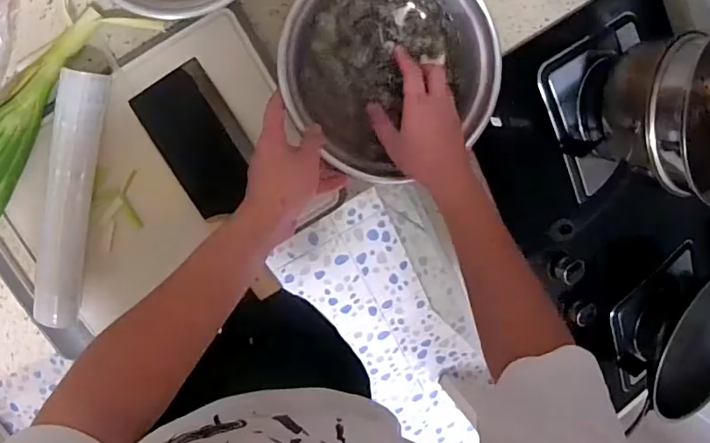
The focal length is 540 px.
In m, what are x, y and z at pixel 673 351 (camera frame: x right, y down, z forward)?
(0.602, 0.269, 0.878)

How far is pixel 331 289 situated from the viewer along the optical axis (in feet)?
5.192

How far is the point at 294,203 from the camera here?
19.85 inches

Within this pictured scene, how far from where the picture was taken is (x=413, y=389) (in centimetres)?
175.3

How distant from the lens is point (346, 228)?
61.52 inches

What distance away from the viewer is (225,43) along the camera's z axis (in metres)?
0.582

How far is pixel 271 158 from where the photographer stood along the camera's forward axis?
1.703ft

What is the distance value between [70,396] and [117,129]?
12.69 inches

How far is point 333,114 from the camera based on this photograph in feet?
1.958

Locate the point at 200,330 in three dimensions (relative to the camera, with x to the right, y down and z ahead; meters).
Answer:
(-0.127, 0.096, 0.441)

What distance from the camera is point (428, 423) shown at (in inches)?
71.37

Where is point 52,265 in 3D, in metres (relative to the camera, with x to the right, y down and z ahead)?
(-0.343, 0.063, 0.557)

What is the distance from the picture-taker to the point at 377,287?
1.622 m
